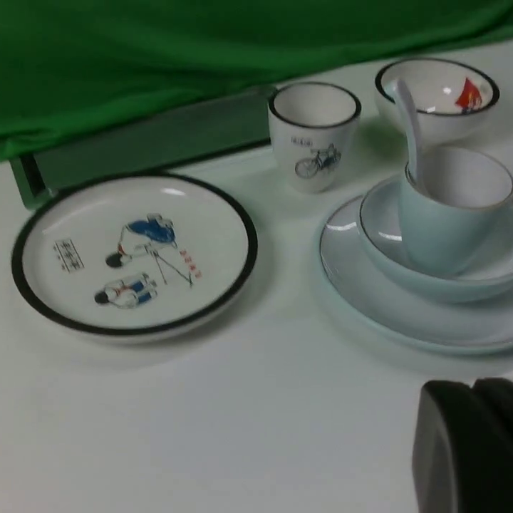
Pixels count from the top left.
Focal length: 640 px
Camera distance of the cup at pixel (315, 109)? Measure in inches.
22.0in
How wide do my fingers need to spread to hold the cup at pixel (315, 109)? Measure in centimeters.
6.7cm
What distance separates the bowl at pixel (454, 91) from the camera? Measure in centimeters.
63.0cm
